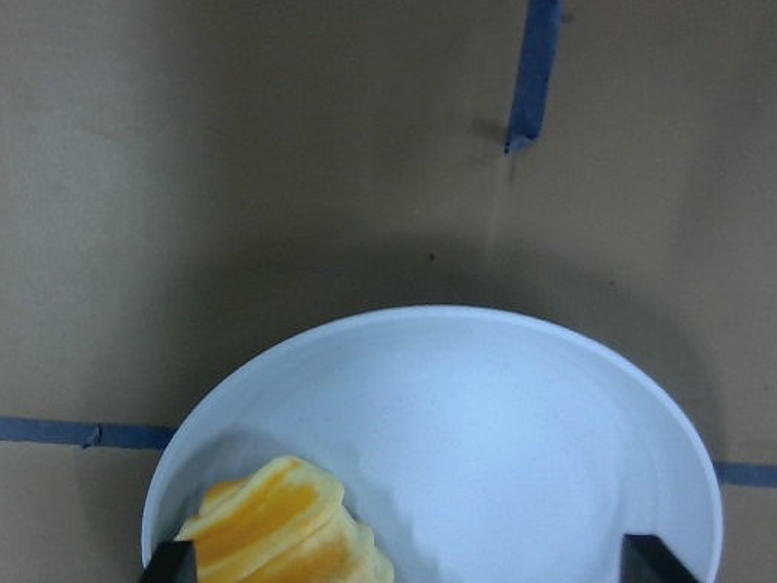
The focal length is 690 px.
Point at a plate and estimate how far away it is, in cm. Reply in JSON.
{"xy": [499, 447], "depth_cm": 24.8}
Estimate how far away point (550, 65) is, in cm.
19.9
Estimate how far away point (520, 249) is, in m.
0.221
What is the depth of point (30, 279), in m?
0.228
